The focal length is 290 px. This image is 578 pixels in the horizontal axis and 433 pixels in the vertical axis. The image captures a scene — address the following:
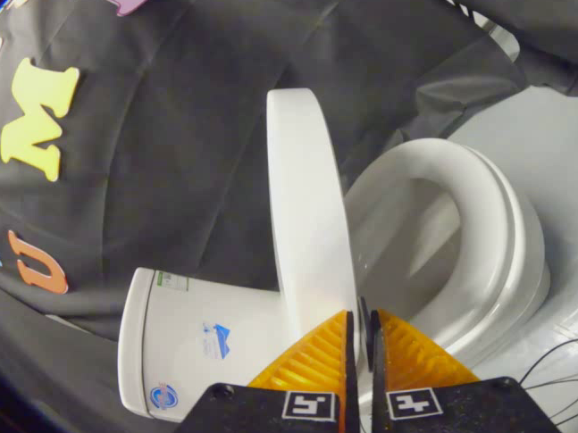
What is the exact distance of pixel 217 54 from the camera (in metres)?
0.664

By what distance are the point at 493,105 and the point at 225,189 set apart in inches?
35.72

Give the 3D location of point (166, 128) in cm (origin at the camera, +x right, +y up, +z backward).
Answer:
(-37.3, 27.8, -74.9)

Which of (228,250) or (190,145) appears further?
(228,250)

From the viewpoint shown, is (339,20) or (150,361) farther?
(339,20)

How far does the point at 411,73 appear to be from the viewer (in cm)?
71.8

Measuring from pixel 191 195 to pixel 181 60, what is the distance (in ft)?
1.531

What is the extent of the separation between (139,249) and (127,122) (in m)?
0.487

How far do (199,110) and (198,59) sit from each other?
0.171 meters

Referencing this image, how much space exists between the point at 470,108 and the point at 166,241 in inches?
44.78

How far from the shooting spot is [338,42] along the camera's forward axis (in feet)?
2.154

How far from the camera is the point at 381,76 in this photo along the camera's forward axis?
73.6 centimetres

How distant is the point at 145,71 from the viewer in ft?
2.097

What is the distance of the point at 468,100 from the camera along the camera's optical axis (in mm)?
703

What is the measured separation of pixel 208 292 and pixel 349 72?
0.759 m

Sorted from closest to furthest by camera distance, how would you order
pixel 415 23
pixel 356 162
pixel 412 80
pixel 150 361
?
pixel 150 361 → pixel 415 23 → pixel 412 80 → pixel 356 162

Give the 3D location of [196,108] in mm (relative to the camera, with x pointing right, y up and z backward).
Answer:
(-281, 339, -741)

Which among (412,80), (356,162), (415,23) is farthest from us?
(356,162)

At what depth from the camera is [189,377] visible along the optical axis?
1.293 feet

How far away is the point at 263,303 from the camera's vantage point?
611 mm

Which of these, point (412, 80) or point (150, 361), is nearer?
point (150, 361)

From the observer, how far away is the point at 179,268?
39.72 inches

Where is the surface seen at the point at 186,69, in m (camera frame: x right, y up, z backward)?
(-0.319, 0.450, -0.668)
